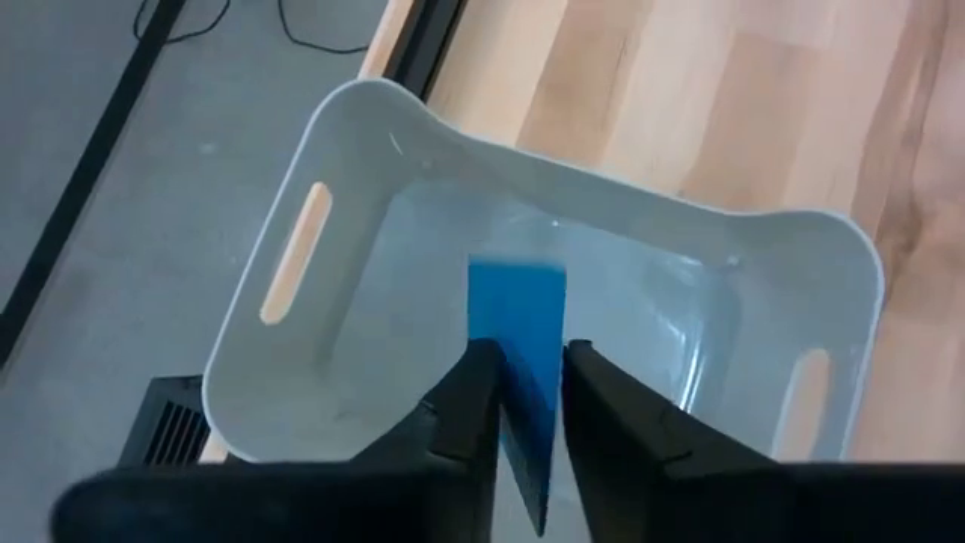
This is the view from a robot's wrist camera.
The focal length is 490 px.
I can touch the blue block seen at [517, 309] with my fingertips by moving 4 mm to the left, 15 mm up and 6 mm back.
